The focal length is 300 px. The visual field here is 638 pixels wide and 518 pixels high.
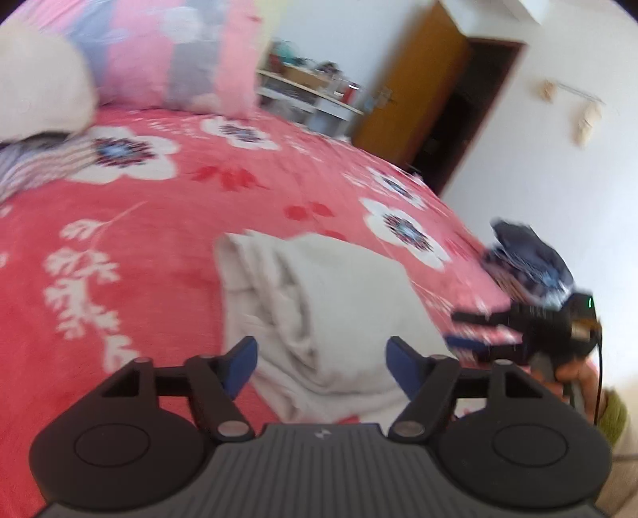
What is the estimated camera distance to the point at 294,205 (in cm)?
48.6

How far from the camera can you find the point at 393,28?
6.304ft

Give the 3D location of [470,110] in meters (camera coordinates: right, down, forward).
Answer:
(1.530, -1.668, 2.460)

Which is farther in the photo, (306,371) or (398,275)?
(398,275)

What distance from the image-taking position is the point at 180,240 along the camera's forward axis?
0.28m

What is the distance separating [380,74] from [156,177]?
8.410ft

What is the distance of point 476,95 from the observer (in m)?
2.31

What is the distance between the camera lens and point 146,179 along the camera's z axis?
0.35 meters

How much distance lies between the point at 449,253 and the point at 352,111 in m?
1.90

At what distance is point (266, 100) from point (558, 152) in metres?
2.02

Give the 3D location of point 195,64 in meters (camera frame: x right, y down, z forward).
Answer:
(-0.309, -0.511, 0.549)

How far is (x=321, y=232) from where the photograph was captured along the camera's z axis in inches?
17.68

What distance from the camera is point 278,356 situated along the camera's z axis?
19.8 centimetres

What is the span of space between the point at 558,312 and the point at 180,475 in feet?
1.04

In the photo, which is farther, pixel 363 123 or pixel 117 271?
pixel 363 123

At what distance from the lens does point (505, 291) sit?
668mm

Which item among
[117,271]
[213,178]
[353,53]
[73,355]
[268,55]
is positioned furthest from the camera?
[353,53]

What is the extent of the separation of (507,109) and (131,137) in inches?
92.99

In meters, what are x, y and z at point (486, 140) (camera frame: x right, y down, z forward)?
(1.256, -1.018, 1.866)

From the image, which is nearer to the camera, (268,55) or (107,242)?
(107,242)

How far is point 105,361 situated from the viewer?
0.482ft

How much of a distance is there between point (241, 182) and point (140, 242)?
0.25 metres

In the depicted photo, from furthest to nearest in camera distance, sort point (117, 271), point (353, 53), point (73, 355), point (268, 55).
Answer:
1. point (353, 53)
2. point (268, 55)
3. point (117, 271)
4. point (73, 355)
